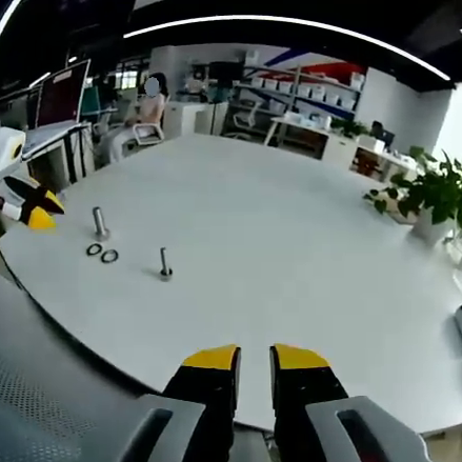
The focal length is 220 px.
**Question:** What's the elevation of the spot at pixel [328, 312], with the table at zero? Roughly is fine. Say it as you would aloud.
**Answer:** Zero centimetres

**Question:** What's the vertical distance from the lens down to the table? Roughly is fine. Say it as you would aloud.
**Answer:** Twenty-seven centimetres

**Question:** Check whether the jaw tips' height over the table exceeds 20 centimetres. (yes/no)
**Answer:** No

